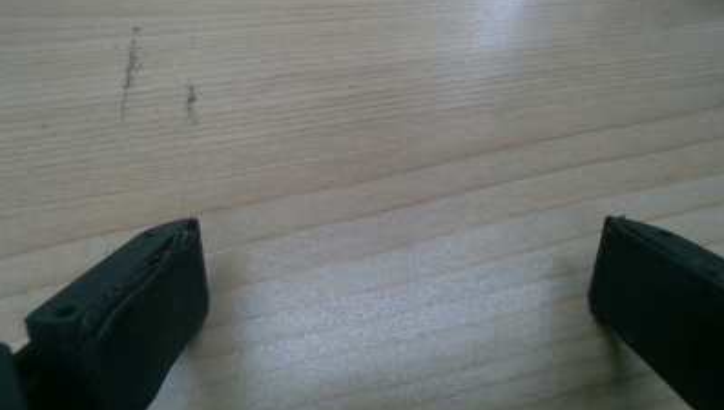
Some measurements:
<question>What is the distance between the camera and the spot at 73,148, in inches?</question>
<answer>4.6 inches</answer>
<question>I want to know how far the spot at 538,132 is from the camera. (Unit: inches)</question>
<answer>4.9 inches</answer>
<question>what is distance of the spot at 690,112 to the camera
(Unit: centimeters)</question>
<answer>12.9 centimeters</answer>
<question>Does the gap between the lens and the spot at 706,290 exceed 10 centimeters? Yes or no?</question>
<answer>No</answer>
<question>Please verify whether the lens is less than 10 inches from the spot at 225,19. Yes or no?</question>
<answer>Yes</answer>
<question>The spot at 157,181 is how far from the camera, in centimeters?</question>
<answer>11.3 centimeters</answer>
